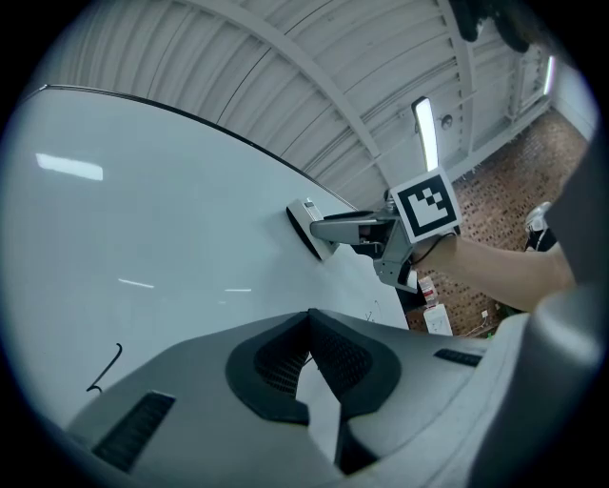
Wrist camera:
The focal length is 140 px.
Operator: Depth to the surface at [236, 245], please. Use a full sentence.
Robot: Measured from the camera, the surface at [236, 245] is 14.3 cm away.
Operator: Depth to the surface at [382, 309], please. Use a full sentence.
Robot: Measured from the camera, the surface at [382, 309] is 31.9 cm away.
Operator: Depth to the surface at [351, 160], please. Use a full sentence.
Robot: Measured from the camera, the surface at [351, 160] is 152.7 cm away.
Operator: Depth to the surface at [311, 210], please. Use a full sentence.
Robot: Measured from the camera, the surface at [311, 210] is 23.5 cm away.
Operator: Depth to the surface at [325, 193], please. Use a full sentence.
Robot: Measured from the camera, the surface at [325, 193] is 43.0 cm away.
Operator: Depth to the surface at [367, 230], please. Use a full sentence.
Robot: Measured from the camera, the surface at [367, 230] is 17.2 cm away.
